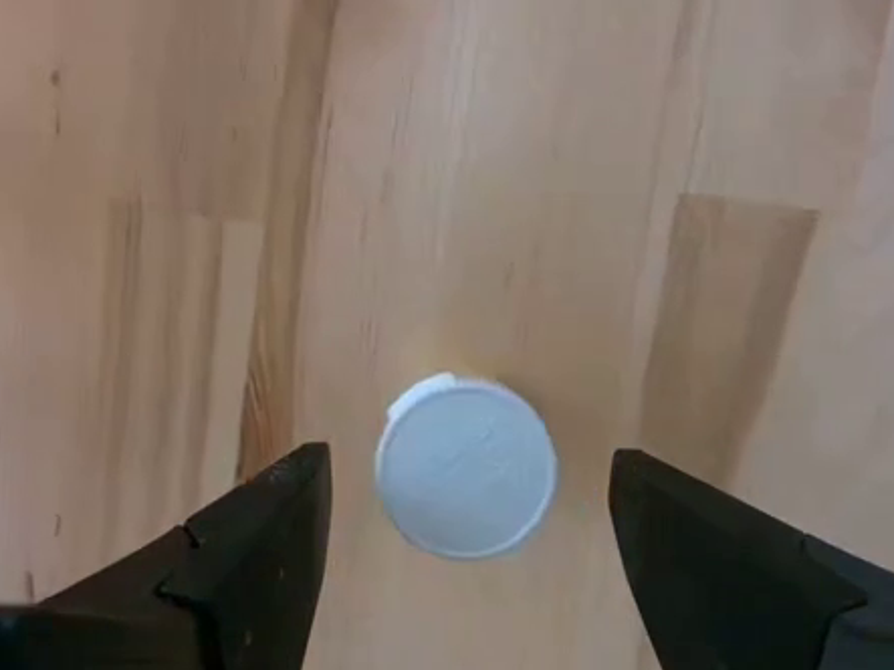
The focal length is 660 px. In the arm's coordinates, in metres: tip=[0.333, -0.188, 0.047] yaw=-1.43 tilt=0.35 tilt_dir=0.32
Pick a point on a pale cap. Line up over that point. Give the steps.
Pale cap: at (465, 465)
Where the gripper would land: (481, 482)
Error right in the picture ≈ -0.002 m
Error up in the picture ≈ 0.004 m
Picture right, in the arm's axes = (cos(yaw), sin(yaw)) = (cos(-1.43), sin(-1.43)) = (0.140, -0.990)
Picture up, in the arm's axes = (-sin(yaw), cos(yaw)) = (0.990, 0.140)
Move = error right × picture right + error up × picture up = -0.002 × (0.140, -0.990) + 0.004 × (0.990, 0.140) = (0.004, 0.003) m
Goal = tip + move = (0.333, -0.188) + (0.004, 0.003) = (0.337, -0.185) m
Length of the move = √(0.004² + 0.003²) = 0.005 m
Lined up before the move (within 0.02 m)? 0.005 < 0.02, so yes
